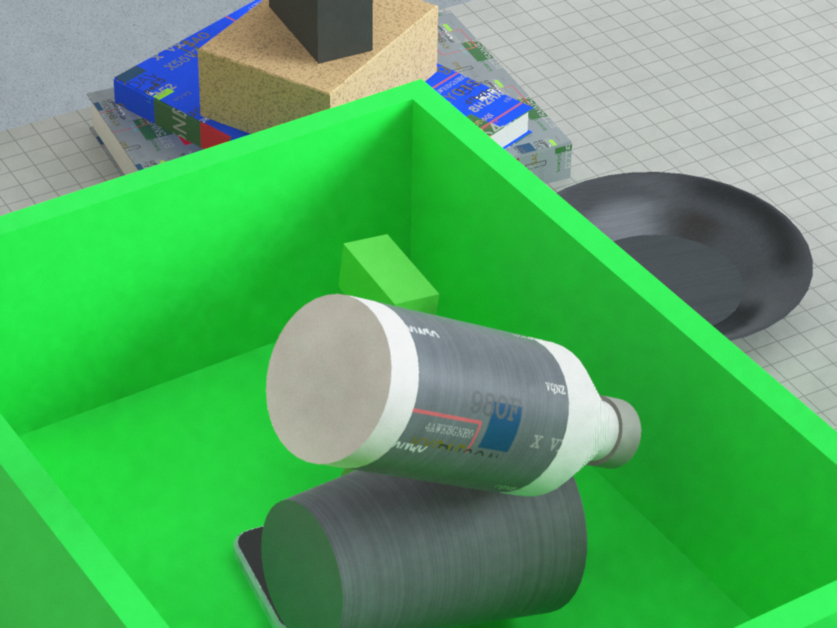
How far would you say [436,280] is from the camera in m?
1.308

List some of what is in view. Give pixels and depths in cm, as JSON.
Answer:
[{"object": "bottle", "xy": [439, 400], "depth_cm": 97.4}, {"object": "block", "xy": [385, 275], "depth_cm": 119.4}]

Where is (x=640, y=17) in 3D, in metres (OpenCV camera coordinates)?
(0.133, -0.178, 1.566)

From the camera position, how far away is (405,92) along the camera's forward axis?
1.271 m

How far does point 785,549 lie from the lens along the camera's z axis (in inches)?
43.56

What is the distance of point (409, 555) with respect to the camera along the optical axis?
105.4 cm

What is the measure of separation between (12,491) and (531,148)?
0.457m

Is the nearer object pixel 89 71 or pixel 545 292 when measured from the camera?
pixel 545 292

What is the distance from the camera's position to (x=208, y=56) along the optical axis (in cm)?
137.2

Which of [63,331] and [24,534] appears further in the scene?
[63,331]

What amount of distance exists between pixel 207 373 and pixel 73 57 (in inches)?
80.82

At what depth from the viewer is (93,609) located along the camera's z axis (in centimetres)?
100.1

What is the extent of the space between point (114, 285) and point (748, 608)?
1.083 feet

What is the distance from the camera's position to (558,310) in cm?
120.9

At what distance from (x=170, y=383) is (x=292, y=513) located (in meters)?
0.228

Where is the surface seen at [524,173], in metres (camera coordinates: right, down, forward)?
(0.049, -0.065, 1.217)

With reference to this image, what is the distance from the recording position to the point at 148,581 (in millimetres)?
1163
